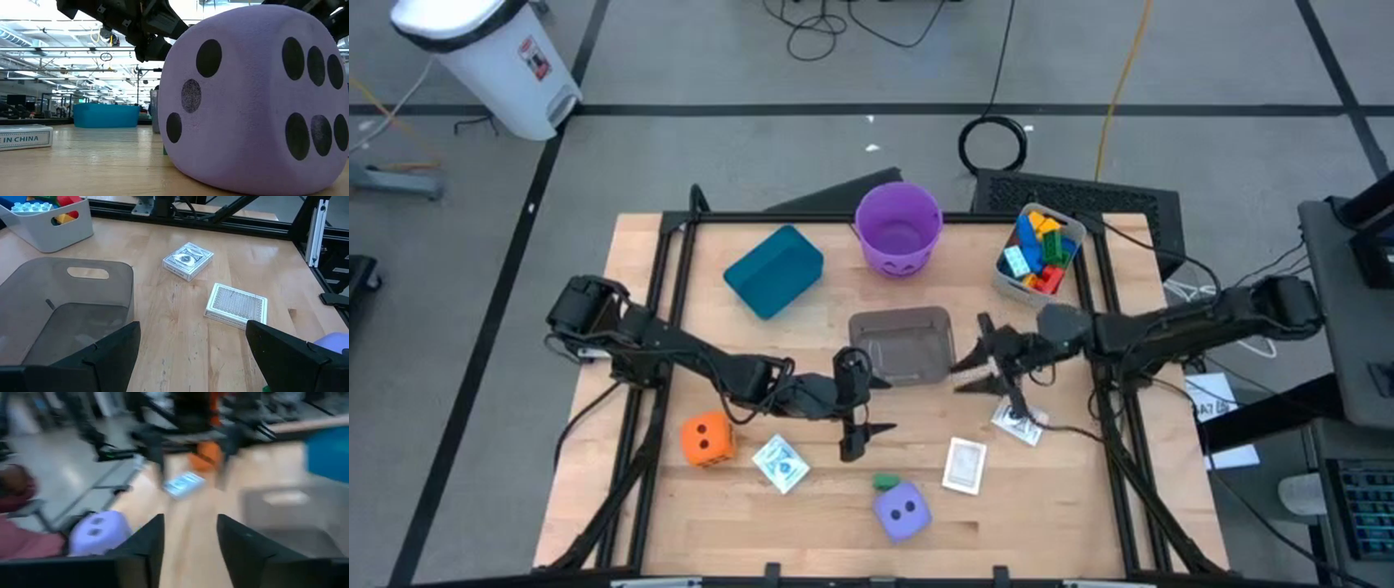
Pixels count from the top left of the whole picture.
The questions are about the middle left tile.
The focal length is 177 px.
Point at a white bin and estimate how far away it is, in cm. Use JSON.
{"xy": [51, 226], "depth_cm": 33.5}
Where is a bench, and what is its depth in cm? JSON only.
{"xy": [180, 331], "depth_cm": 26.1}
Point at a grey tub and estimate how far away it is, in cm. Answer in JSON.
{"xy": [65, 310], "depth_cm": 27.0}
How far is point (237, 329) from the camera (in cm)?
27.0
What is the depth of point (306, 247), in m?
0.41
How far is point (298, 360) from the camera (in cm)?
6.7
